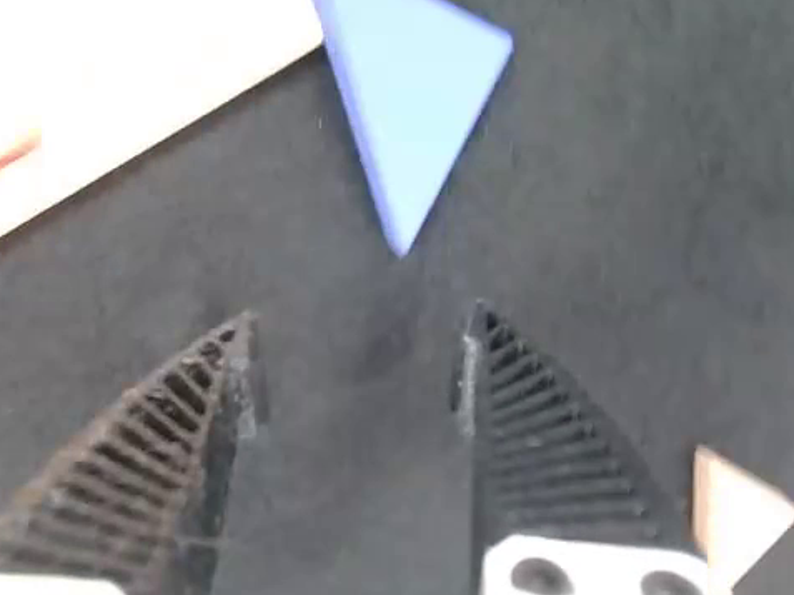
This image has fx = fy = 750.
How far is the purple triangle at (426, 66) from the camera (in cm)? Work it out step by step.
Actual span ~ 3.6 cm
Edges: (339, 94), (511, 41)
Span in pixels = sqrt((511 - 339)**2 + (94 - 41)**2) = 180 px
Distance = focal length * actual span / span in pixels = 750 * 3.6 / 180 = 15.0 cm
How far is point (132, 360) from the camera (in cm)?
17.5
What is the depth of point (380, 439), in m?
0.19
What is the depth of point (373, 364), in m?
0.18
